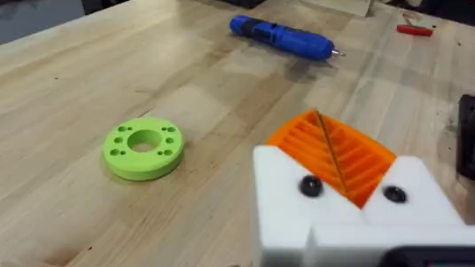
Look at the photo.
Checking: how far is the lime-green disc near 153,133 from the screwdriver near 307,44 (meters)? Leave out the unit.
0.326

